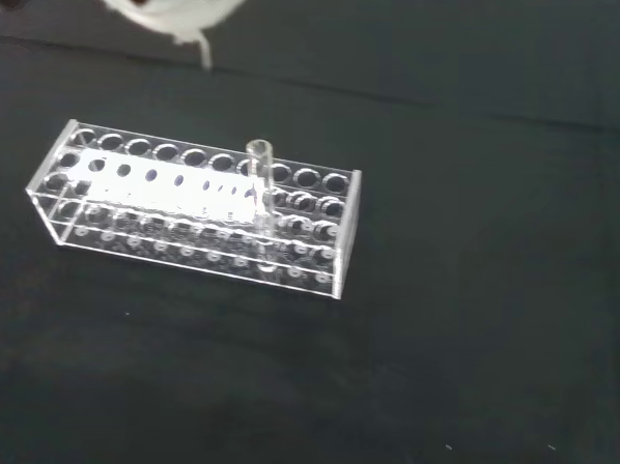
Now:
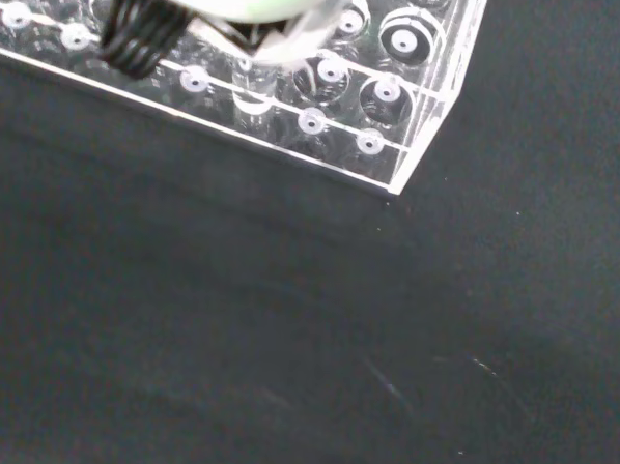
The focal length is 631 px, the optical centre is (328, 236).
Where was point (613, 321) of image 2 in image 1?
[447, 343]
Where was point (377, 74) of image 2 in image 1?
[324, 246]
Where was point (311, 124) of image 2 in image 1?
[295, 273]
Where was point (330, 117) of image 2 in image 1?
[303, 268]
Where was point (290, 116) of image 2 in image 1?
[285, 270]
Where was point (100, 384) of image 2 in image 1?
[212, 394]
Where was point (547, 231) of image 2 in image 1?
[412, 307]
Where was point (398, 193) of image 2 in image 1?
[338, 298]
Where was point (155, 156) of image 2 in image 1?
[225, 296]
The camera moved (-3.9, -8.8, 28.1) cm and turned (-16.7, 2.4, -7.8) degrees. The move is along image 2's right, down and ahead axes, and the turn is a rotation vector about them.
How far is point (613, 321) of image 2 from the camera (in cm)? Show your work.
In image 1: (447, 343)
Lens distortion: small
Corrected for the turn = (447, 343) rotated by (16.7, -2.4, 7.8) degrees = (416, 171)
Parallax in x = 416 − 613 = -197 px
Pixels from centre = 416 − 328 = 88 px
Depth = (focal length × move right − pixels from centre × move ahead) / parallax = (631 × (-3.9) − 88 × 28.1) / (-197) = (-2460.9 − 2472.8) / (-197) = -4933.7 / (-197) = 25.0 cm
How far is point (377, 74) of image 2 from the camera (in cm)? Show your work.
In image 1: (324, 246)
Lens distortion: small
Corrected for the turn = (324, 246) rotated by (16.7, -2.4, 7.8) degrees = (308, 55)
Parallax in x = 308 − 377 = -69 px
Pixels from centre = 308 − 328 = -20 px
Depth = (focal length × move right − pixels from centre × move ahead) / parallax = (631 × (-3.9) − (-20) × 28.1) / (-69) = (-2460.9 − (-562)) / (-69) = -1898.9 / (-69) = 27.5 cm
